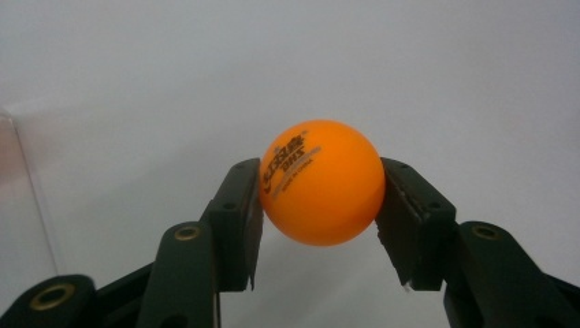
What is the direct line distance between the surface at (7, 135) and the ball located at (319, 182)? Use cm. Just the number.

18.8

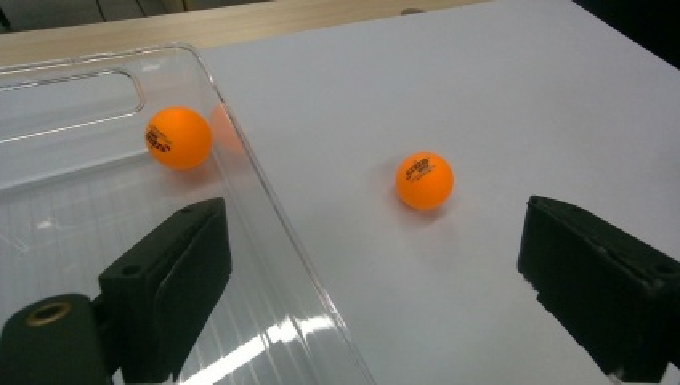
What is the direct line distance between the surface at (313, 361) and the table ball located at (425, 182)? Use cm. Just the number.

12.8

